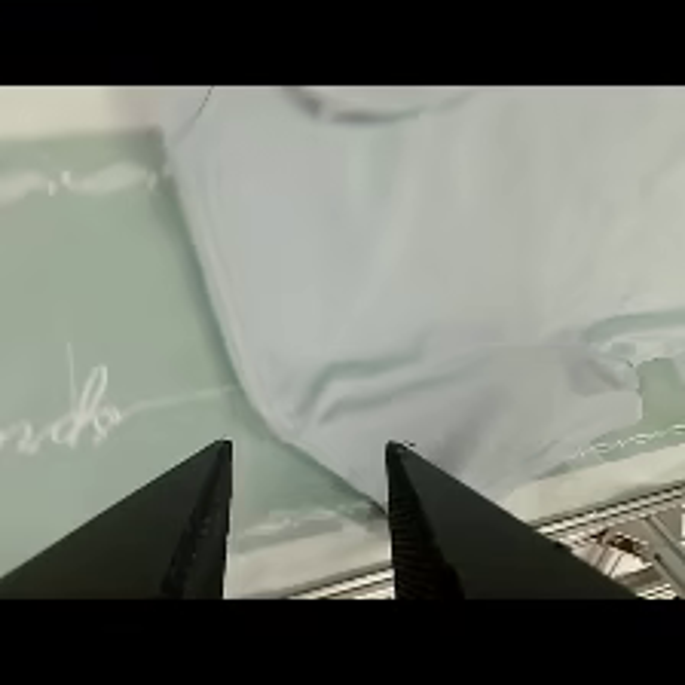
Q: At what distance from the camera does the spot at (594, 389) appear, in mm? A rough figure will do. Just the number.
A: 462
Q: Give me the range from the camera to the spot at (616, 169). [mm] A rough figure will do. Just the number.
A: 350
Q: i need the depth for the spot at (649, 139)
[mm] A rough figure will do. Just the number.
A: 346
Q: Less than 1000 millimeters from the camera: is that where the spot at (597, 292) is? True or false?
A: true
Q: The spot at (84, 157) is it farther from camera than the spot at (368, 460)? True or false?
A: false
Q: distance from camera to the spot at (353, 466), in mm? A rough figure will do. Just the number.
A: 413
